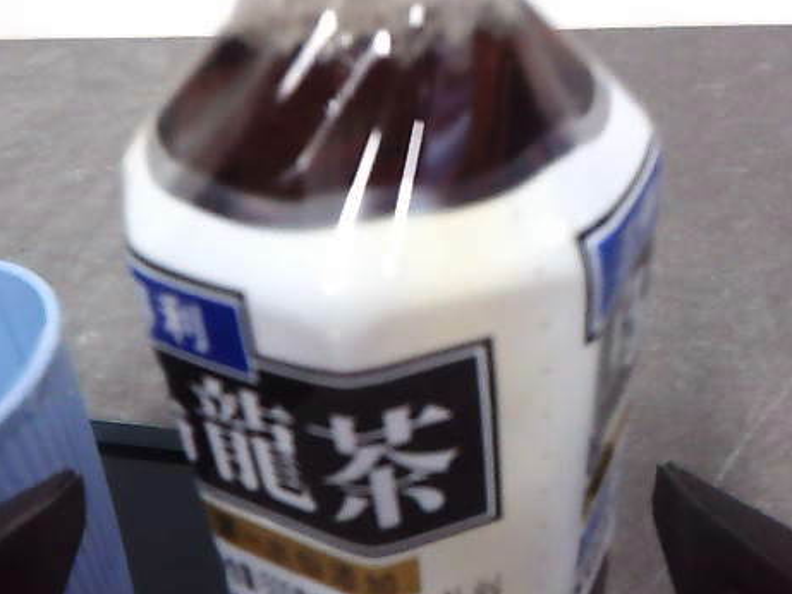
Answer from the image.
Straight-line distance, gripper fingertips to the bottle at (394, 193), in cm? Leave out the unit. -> 5.9
